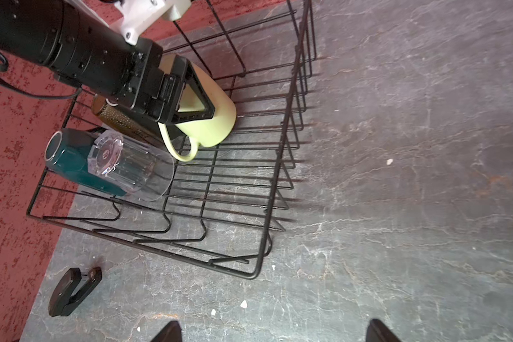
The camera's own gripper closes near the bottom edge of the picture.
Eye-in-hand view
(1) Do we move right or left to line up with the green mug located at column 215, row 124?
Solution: Left.
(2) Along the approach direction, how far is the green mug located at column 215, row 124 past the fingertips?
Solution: Roughly 29.3 cm.
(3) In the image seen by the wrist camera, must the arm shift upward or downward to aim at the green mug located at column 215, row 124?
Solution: Up.
